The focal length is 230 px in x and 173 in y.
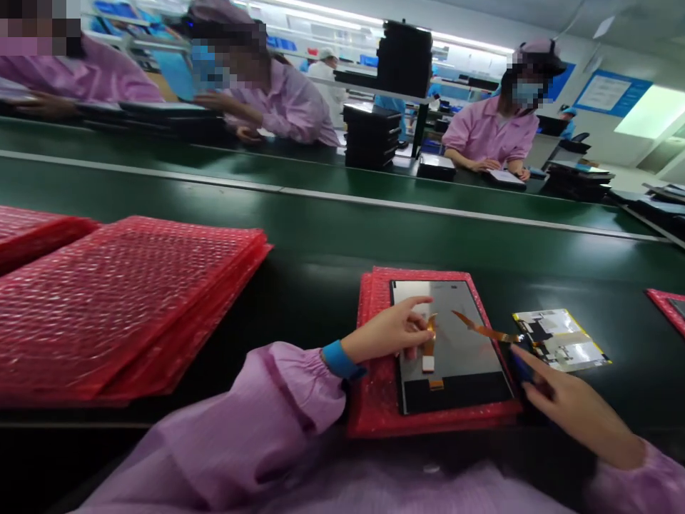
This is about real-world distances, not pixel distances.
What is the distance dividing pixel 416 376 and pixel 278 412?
148mm

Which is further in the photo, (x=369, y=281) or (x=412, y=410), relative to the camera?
(x=369, y=281)

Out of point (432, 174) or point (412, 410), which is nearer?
point (412, 410)

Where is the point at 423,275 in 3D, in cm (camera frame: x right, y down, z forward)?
(15.0, 4.7, 41.3)

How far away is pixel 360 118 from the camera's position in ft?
2.688

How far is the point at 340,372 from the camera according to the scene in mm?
261

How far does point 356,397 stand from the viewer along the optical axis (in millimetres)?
271

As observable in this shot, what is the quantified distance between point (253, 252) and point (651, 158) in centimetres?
906.8

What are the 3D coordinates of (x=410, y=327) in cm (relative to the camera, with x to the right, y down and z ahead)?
(9.4, 13.3, 31.3)

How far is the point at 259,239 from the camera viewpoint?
0.444 m

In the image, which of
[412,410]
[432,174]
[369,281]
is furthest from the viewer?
[432,174]

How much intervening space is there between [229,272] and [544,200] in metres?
1.170

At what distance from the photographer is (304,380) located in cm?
24.6

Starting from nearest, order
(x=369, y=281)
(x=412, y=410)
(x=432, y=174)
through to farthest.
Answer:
1. (x=412, y=410)
2. (x=369, y=281)
3. (x=432, y=174)

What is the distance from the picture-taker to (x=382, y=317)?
0.918 ft

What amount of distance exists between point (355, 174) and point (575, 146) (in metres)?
4.123

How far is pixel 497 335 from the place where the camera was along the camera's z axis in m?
0.257

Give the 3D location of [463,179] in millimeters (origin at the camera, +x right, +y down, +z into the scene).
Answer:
(650, -576, 1125)

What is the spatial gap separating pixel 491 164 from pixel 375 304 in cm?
105.7

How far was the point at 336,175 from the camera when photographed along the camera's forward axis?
1.350 m

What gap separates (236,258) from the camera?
0.409 metres

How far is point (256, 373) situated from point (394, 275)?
25.1cm
